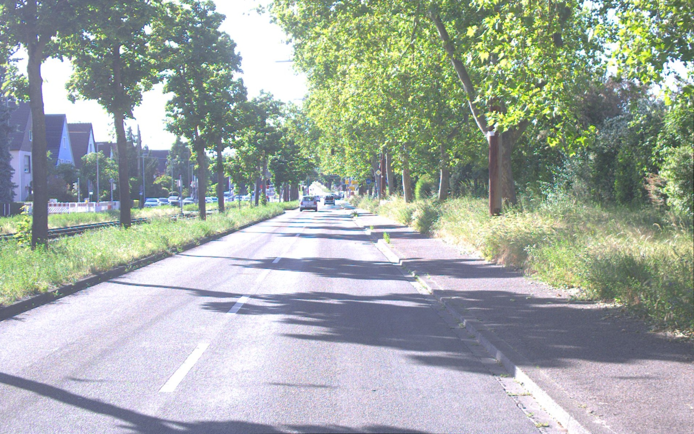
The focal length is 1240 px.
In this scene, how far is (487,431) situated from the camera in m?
7.89

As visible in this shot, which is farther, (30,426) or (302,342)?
(302,342)

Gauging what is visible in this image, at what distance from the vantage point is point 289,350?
11750mm

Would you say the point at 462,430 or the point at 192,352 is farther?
the point at 192,352

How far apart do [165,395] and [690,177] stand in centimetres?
2779

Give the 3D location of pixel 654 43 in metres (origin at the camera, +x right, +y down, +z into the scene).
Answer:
(4.41, -2.39, 17.60)

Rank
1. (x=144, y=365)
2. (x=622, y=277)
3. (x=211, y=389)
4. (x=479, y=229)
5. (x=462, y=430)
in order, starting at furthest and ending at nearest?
1. (x=479, y=229)
2. (x=622, y=277)
3. (x=144, y=365)
4. (x=211, y=389)
5. (x=462, y=430)

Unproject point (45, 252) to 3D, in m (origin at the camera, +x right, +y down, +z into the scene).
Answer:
(-5.26, 0.69, 21.77)

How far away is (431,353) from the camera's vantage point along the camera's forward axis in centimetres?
1162

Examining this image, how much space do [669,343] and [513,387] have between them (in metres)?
2.26

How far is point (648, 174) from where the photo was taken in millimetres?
40667

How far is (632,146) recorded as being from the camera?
4293 centimetres

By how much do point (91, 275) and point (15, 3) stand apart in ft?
19.9

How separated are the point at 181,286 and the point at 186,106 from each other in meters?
32.8

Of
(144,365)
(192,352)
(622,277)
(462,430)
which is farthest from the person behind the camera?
(622,277)

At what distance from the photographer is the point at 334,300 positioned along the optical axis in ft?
56.1

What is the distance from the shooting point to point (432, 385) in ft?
32.0

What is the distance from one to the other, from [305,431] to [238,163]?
5623 cm

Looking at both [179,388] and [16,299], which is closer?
[179,388]

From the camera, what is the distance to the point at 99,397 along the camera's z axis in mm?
9214

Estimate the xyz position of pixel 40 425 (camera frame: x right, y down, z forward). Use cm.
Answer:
(-200, 139, 814)

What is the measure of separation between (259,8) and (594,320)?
24691 mm

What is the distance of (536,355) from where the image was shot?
10889mm
